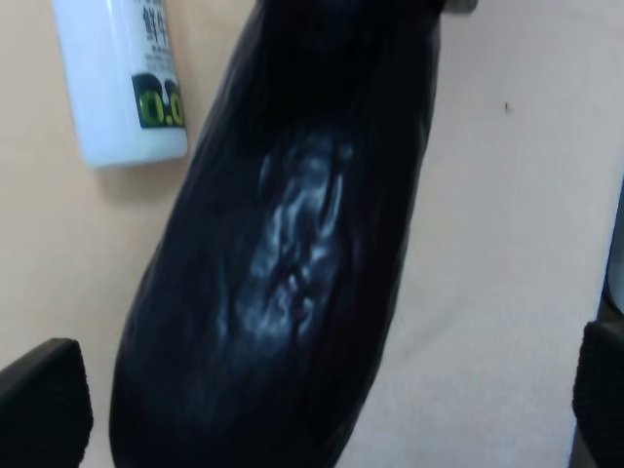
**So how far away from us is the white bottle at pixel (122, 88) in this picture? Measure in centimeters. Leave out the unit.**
28.5

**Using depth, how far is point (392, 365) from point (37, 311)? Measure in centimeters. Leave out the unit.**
23.3

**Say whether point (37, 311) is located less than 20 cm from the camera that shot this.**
No

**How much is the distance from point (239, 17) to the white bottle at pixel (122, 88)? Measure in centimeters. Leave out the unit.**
8.3

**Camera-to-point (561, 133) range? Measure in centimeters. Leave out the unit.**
29.7

